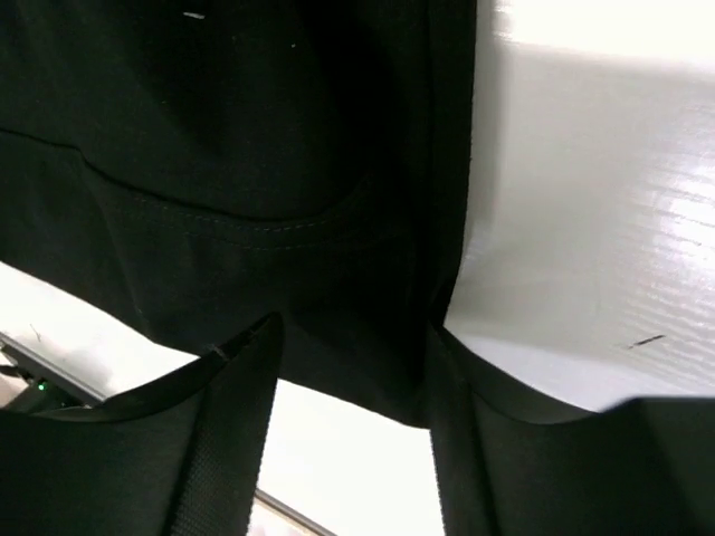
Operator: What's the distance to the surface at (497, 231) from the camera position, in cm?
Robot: 11.4 centimetres
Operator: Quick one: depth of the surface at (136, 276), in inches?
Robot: 7.5 inches
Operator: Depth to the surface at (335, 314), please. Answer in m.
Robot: 0.143 metres
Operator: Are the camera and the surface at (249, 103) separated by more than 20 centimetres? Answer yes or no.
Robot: no
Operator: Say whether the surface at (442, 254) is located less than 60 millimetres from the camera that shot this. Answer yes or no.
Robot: no
